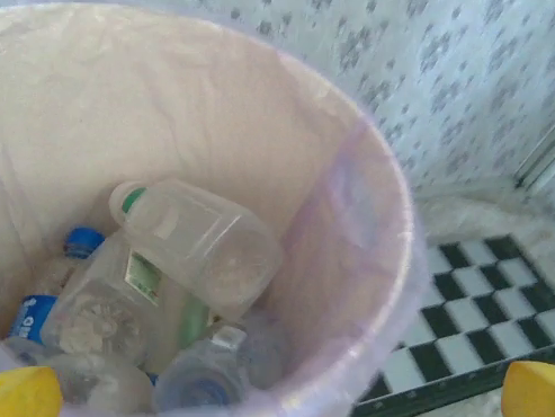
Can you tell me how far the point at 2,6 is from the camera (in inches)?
9.59

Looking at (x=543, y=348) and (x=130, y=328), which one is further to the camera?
(x=543, y=348)

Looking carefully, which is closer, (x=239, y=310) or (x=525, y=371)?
(x=525, y=371)

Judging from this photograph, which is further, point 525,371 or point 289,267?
point 289,267

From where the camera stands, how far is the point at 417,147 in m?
0.663

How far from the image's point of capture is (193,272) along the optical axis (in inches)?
9.75

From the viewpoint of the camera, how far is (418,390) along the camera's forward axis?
43.3 cm

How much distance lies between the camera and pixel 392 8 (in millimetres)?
464

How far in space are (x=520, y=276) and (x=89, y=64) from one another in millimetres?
560

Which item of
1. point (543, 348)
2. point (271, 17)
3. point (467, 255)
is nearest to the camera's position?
point (271, 17)

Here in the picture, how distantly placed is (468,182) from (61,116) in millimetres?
687

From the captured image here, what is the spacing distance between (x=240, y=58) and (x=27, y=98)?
0.455 feet

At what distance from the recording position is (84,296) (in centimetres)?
26.3

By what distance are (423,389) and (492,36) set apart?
424 mm

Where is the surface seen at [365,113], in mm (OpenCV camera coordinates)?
(51, -55, 259)

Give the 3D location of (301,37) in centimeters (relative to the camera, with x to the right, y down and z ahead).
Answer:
(2.4, -17.1, 44.9)

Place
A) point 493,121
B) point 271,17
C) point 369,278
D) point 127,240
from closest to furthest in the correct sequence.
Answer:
point 369,278 → point 127,240 → point 271,17 → point 493,121

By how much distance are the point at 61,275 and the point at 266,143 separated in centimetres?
19.0

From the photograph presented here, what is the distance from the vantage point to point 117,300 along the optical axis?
0.257 m

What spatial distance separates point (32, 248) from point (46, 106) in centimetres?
12.1

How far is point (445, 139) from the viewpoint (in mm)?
676

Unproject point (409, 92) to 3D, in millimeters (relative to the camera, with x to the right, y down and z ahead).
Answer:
(168, -147, 570)

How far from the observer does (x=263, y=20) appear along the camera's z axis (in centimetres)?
42.0
